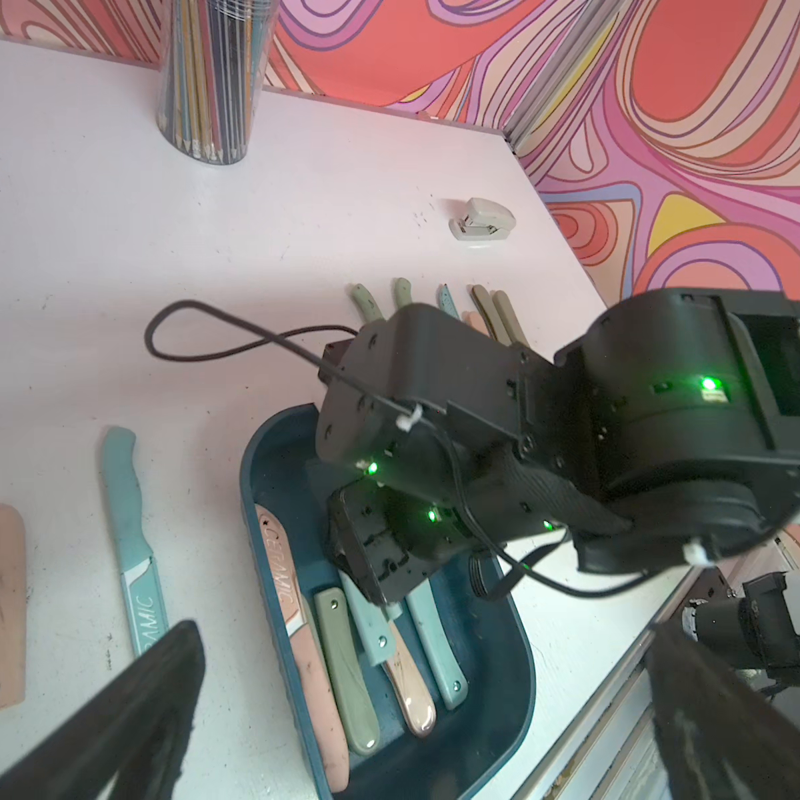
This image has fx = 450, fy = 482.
Input: Work out how far the teal knife at (140, 579) is from the camera's viewpoint. Tell me briefly.
Output: Depth: 27.2 centimeters.
Input: For alignment with the teal knife at (140, 579), is a rightward move of the end effector required? Return a boolean.
Output: false
